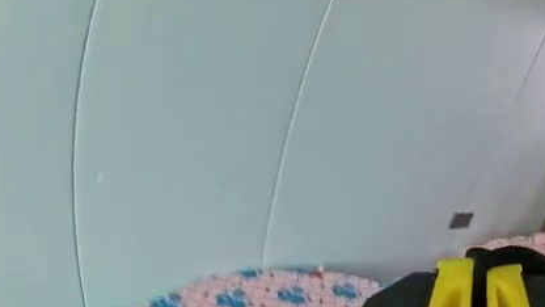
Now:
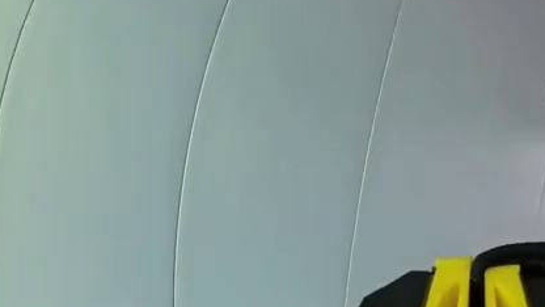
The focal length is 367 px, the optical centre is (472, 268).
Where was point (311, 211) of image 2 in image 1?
[255, 39]
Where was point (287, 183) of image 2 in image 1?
[231, 0]
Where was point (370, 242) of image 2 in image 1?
[322, 86]
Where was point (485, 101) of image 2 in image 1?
out of view
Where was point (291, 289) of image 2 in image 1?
[218, 134]
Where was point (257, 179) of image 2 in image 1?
out of view
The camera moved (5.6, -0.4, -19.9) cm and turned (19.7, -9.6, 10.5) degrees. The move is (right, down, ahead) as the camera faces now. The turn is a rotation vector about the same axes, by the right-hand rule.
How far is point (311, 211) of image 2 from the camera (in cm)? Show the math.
In image 1: (255, 39)
Lens distortion: too large to triangulate
Depth ≈ 124.0 cm
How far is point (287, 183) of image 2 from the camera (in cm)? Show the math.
In image 1: (231, 0)
Lens distortion: too large to triangulate
Depth ≈ 114.6 cm
